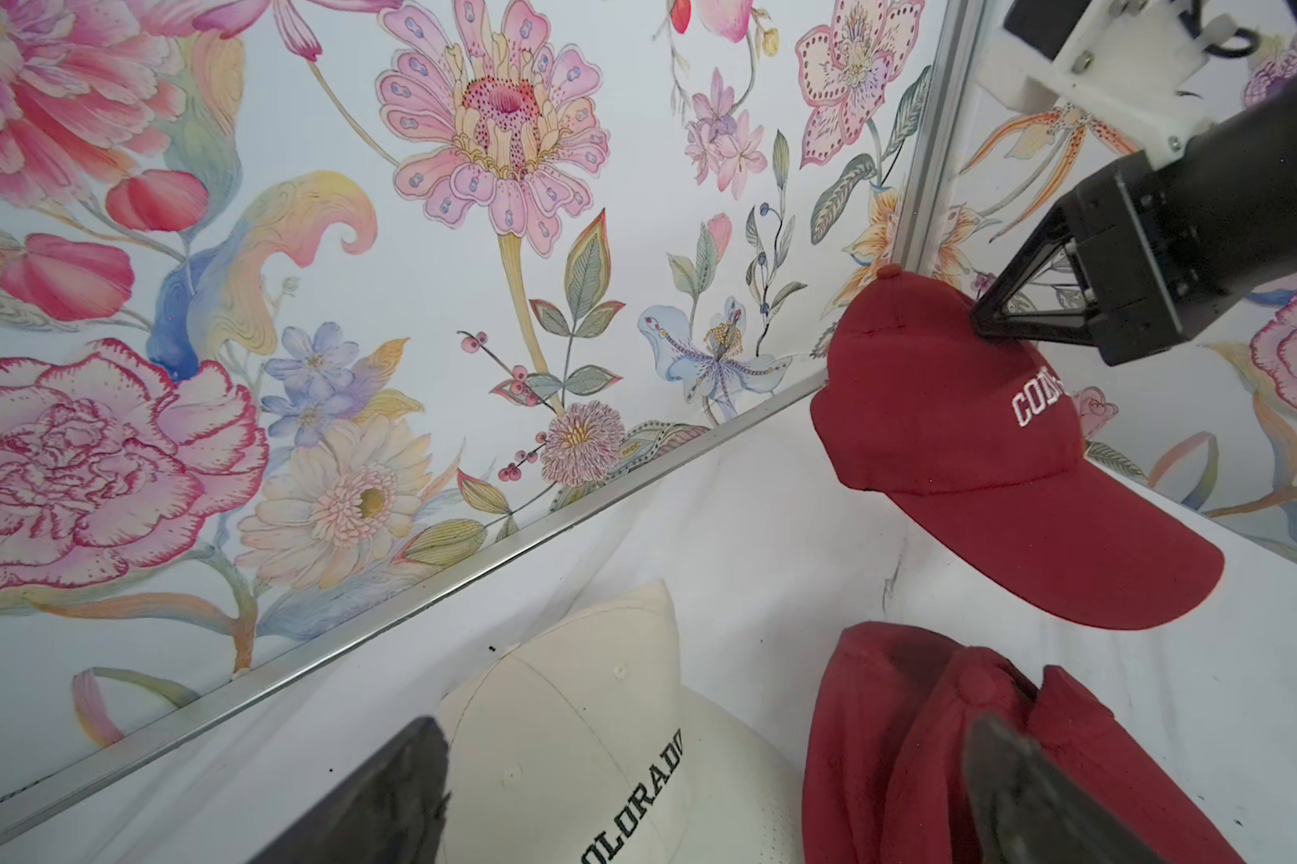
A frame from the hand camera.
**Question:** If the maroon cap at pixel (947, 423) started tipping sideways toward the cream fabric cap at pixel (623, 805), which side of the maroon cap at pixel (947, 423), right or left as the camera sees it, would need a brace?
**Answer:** left

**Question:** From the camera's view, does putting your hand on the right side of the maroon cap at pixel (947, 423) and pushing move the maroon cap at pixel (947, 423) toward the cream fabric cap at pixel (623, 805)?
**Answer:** yes

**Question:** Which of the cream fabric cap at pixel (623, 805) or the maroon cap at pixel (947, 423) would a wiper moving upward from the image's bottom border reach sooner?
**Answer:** the cream fabric cap

